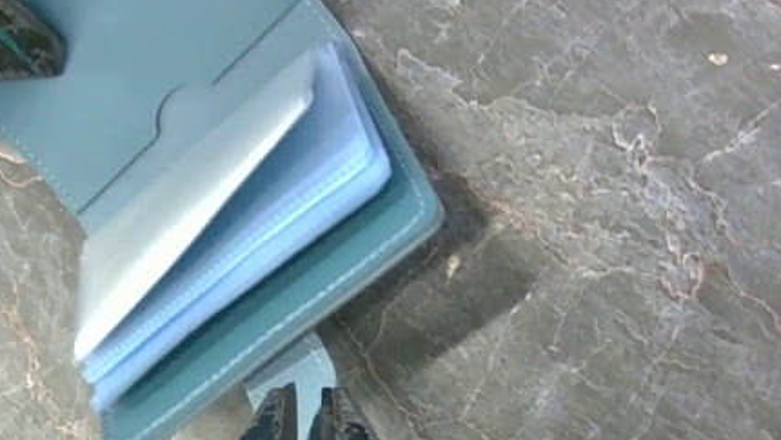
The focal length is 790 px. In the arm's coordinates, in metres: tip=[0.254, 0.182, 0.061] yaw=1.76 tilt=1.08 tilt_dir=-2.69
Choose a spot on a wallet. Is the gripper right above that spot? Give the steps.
Wallet: pixel (244, 190)
Going straight down, the gripper lands at: (408, 407)
Offset right in the picture ≈ -0.027 m
Offset up in the picture ≈ 0.050 m
Picture right, in the arm's axes = (cos(yaw), sin(yaw)) = (cos(1.76), sin(1.76)) = (-0.188, 0.982)
Picture up, in the arm's axes = (-sin(yaw), cos(yaw)) = (-0.982, -0.188)
Move = offset right · picture right + offset up · picture up = -0.027 · (-0.188, 0.982) + 0.050 · (-0.982, -0.188) = (-0.044, -0.036) m
New position = tip + move = (0.254, 0.182) + (-0.044, -0.036) = (0.210, 0.146) m
Length of the move = √((-0.044)² + (-0.036)²) = 0.057 m
Lined up (within 0.02 m)? 0.057 ≥ 0.02, so no
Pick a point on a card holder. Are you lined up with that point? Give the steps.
Card holder: pixel (184, 11)
Going straight down, the gripper lands at: (408, 407)
Offset right in the picture ≈ -0.061 m
Offset up in the picture ≈ 0.113 m
Picture right, in the arm's axes = (cos(yaw), sin(yaw)) = (cos(1.76), sin(1.76)) = (-0.188, 0.982)
Picture up, in the arm's axes = (-sin(yaw), cos(yaw)) = (-0.982, -0.188)
Move = offset right · picture right + offset up · picture up = -0.061 · (-0.188, 0.982) + 0.113 · (-0.982, -0.188) = (-0.099, -0.081) m
New position = tip + move = (0.254, 0.182) + (-0.099, -0.081) = (0.155, 0.101) m
Length of the move = √((-0.099)² + (-0.081)²) = 0.128 m
Lined up (within 0.02 m)? 0.128 ≥ 0.02, so no
